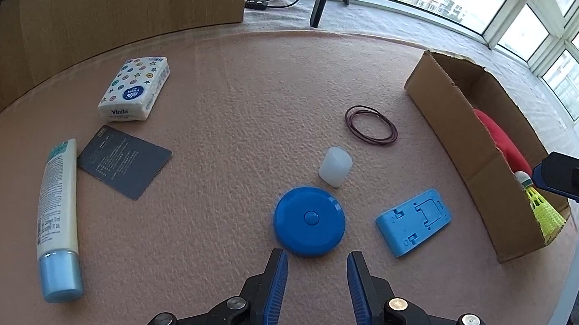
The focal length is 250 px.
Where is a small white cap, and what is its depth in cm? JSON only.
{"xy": [336, 163], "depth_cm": 18.6}
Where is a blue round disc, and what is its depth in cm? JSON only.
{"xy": [307, 217], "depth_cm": 17.4}
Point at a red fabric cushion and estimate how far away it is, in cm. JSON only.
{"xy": [504, 143], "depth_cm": 21.7}
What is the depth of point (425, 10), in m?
0.582
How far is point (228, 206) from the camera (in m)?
0.178
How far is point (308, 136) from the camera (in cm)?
22.7
